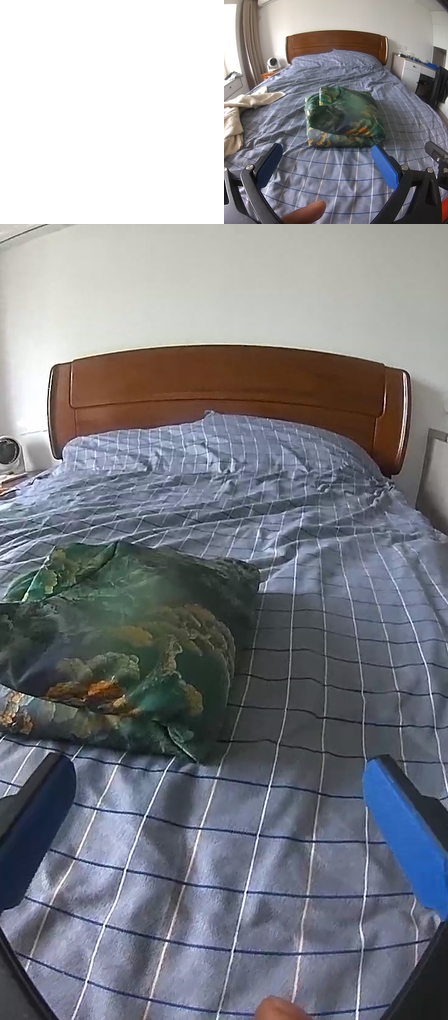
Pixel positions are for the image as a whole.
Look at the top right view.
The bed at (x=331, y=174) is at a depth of 0.264m.
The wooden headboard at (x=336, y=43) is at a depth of 1.498m.
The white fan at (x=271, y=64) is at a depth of 1.672m.
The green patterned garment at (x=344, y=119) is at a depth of 0.288m.
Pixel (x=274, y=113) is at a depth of 0.454m.
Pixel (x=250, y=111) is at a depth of 0.466m.
